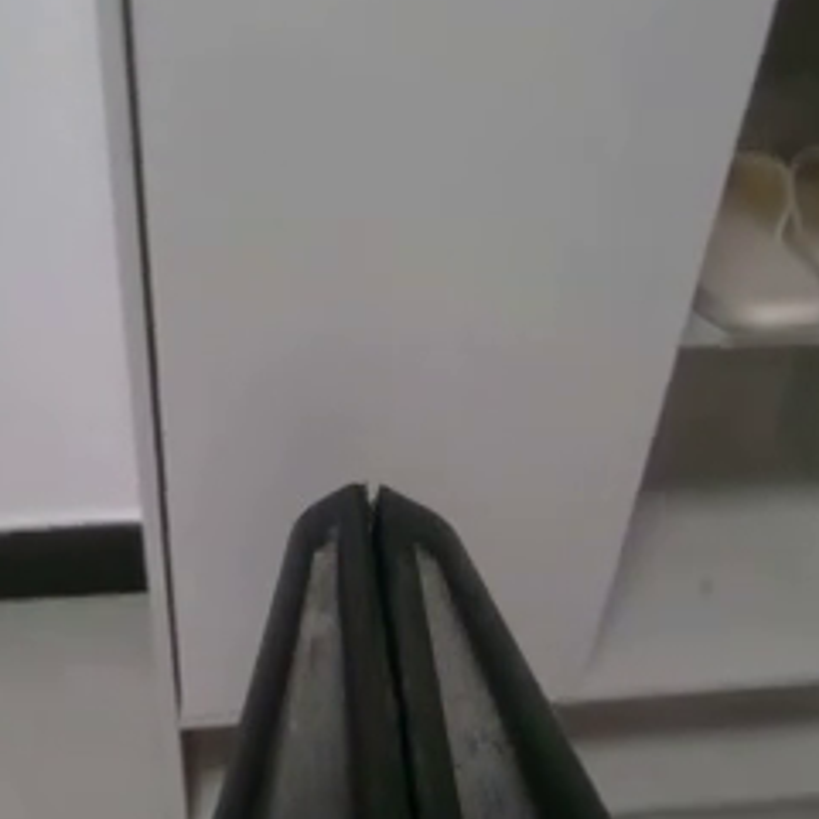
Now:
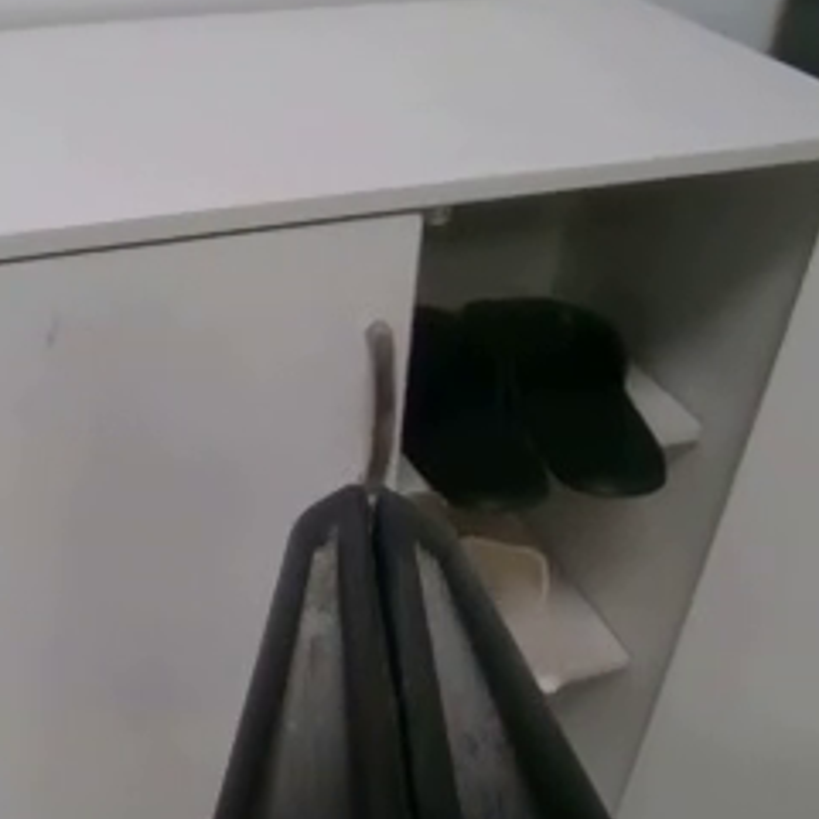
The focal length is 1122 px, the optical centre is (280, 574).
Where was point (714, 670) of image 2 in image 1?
out of view
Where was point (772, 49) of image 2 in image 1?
out of view
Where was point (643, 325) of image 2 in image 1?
out of view
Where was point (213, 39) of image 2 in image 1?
out of view
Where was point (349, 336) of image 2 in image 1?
out of view
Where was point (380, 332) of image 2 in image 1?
out of view
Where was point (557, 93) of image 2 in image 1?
out of view
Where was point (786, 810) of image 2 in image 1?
out of view
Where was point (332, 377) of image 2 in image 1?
out of view
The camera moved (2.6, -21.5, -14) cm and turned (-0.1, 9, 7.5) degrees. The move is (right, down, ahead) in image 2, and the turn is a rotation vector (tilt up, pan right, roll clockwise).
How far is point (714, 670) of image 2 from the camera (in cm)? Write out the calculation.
Same point in image 1: out of view, so can't triangulate
Depth ≈ 61.1 cm
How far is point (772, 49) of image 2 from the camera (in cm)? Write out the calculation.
Same point in image 1: out of view, so can't triangulate
Depth ≈ 65.1 cm
